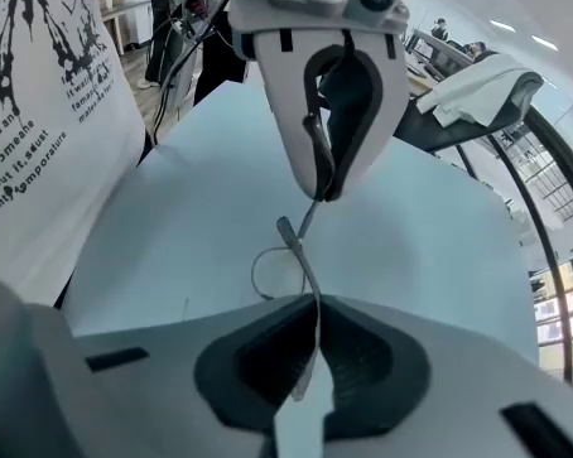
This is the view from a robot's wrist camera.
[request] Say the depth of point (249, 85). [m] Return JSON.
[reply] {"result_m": 0.332}
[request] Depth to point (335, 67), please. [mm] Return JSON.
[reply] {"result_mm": 106}
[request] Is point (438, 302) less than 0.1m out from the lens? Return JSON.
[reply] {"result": false}
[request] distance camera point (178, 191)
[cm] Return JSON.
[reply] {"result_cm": 22.5}
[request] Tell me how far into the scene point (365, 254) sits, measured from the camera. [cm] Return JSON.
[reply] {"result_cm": 22.7}
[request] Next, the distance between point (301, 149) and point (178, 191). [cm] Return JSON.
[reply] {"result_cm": 18.2}
